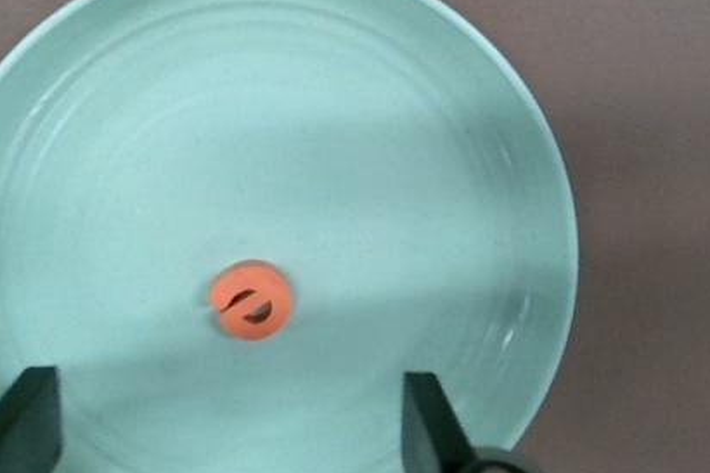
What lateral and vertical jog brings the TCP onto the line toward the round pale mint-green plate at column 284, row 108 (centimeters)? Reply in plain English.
Needs 1.3 cm to the right and 6.7 cm up to point at the round pale mint-green plate.

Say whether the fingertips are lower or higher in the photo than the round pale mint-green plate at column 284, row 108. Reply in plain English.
In the photo, the fingertips appear lower than the round pale mint-green plate at column 284, row 108.

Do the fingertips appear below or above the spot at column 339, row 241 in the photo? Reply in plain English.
The fingertips appear below the spot at column 339, row 241 in the photo.

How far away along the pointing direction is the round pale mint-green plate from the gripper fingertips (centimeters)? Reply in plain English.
Close to 5.9 cm.

